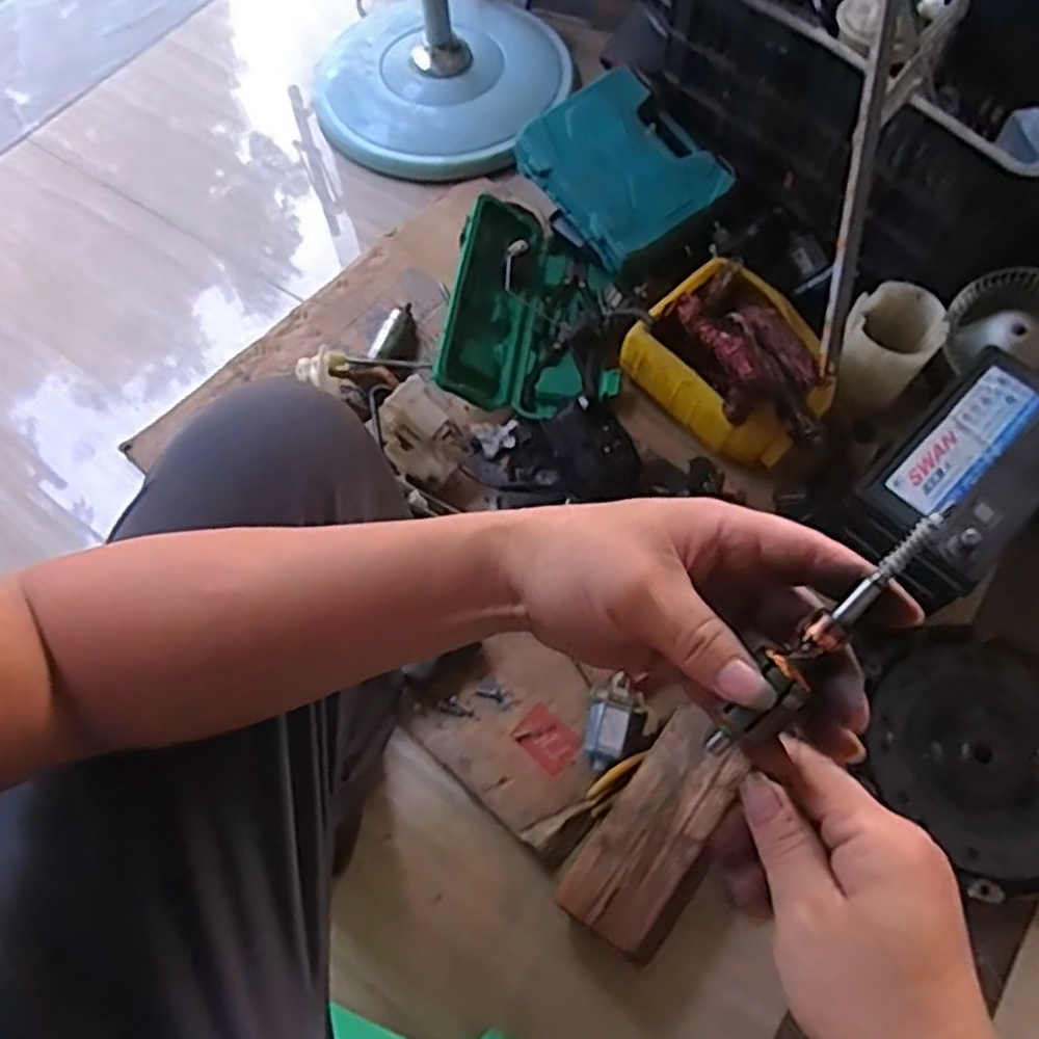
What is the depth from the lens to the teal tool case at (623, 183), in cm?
101.6
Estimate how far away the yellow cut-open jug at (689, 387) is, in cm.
87.1
